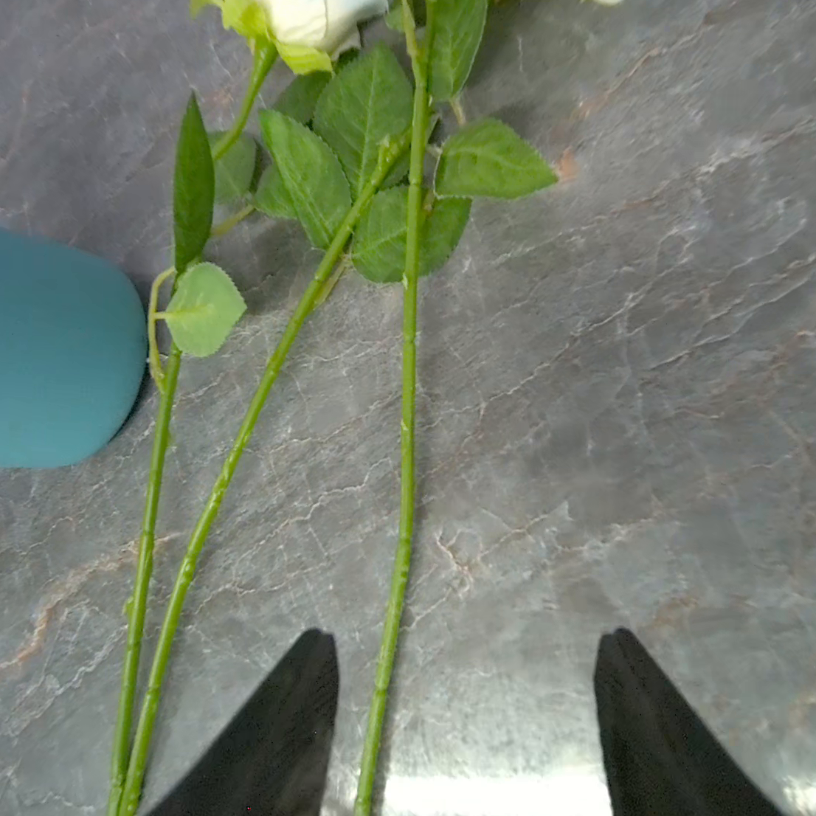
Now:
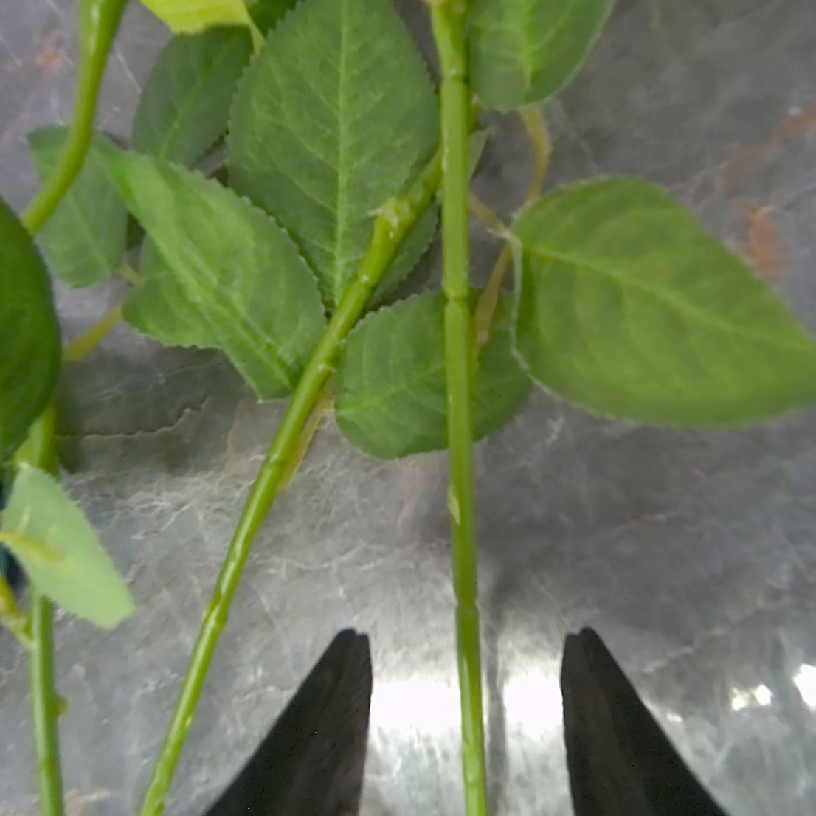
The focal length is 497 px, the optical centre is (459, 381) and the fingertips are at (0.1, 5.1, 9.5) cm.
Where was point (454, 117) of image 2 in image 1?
[417, 102]
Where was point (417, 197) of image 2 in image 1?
[402, 142]
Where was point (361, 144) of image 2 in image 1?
[377, 122]
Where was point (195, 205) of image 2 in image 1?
[296, 138]
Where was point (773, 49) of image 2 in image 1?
[571, 79]
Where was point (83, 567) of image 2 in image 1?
[214, 312]
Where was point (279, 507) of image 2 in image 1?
[315, 323]
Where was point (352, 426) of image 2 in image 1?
[360, 263]
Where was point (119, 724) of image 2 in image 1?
[193, 482]
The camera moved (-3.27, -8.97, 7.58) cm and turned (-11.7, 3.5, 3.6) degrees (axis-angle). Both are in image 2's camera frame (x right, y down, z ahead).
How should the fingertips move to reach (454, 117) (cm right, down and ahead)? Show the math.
In image 1: (417, 102)
Lens distortion: small, but non-square pixels can throw off triangulation
Depth ≈ 9.0 cm
Right of the camera ≈ -0.1 cm
Down from the camera ≈ -4.4 cm
Offset = (right, down, depth) - fingertips = (-0.1, -4.4, 9.0) - (0.1, 5.1, 9.5) = (-0.2, -9.5, -0.5) cm
Would the fingertips close on that exact spot? no
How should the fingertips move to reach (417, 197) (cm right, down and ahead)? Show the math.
In image 1: (402, 142)
Lens distortion: small, but non-square pixels can throw off triangulation
Depth ≈ 9.5 cm
Right of the camera ≈ -0.8 cm
Down from the camera ≈ -3.3 cm
Offset = (right, down, depth) - fingertips = (-0.8, -3.3, 9.5) - (0.1, 5.1, 9.5) = (-0.9, -8.4, 0.0) cm
Would the fingertips close on that exact spot? no
